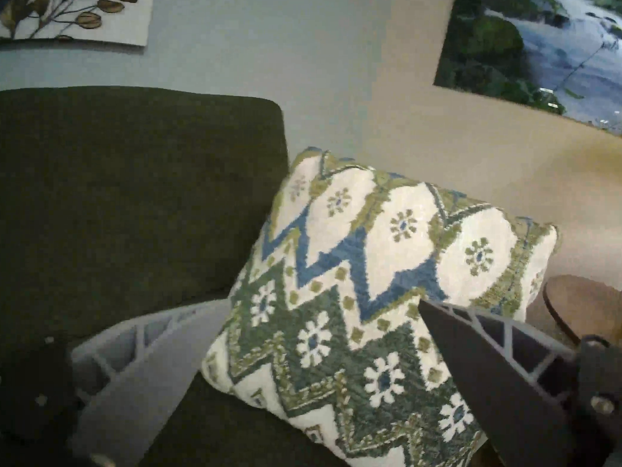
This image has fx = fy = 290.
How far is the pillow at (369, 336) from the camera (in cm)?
33.7
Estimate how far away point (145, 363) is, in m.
0.06
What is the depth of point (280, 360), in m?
0.33
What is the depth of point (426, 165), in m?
1.49
